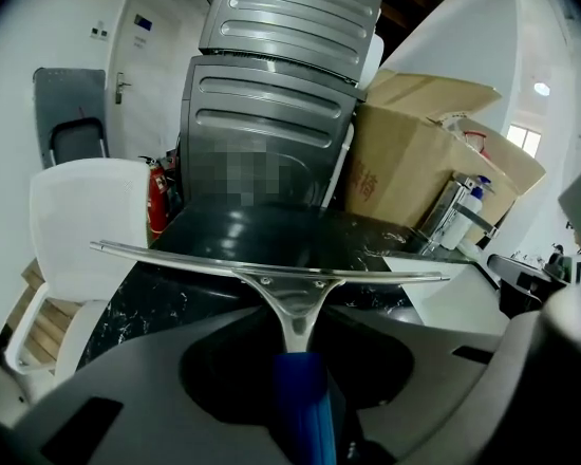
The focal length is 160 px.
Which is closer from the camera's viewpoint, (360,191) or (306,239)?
(306,239)

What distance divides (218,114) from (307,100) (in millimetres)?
265

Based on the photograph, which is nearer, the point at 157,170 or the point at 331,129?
the point at 331,129

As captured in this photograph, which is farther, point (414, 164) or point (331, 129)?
point (331, 129)

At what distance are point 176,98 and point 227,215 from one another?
2.832 metres

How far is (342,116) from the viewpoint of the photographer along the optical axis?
0.405 meters

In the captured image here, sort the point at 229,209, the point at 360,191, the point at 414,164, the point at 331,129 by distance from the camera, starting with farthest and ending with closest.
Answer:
the point at 360,191, the point at 331,129, the point at 414,164, the point at 229,209

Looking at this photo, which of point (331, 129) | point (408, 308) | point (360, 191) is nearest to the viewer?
point (408, 308)

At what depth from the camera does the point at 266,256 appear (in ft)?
0.496

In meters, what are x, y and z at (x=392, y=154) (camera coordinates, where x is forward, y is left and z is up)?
(0.346, -0.264, 0.201)

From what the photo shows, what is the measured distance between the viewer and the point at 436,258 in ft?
0.873

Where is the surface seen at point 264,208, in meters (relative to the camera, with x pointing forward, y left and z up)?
(0.245, 0.040, 0.037)

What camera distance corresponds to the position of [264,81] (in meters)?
0.338

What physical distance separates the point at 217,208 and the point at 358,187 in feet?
1.504

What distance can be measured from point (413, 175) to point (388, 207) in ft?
0.358

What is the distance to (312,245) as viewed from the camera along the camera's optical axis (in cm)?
18.7

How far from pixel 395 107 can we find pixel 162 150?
110.83 inches

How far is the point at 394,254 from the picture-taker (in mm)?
228

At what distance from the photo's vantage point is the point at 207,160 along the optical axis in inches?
18.26

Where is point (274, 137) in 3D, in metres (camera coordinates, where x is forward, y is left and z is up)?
(0.440, 0.051, 0.287)

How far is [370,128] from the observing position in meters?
0.416

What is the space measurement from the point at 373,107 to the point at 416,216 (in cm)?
36.2

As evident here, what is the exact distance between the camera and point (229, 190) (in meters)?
0.536
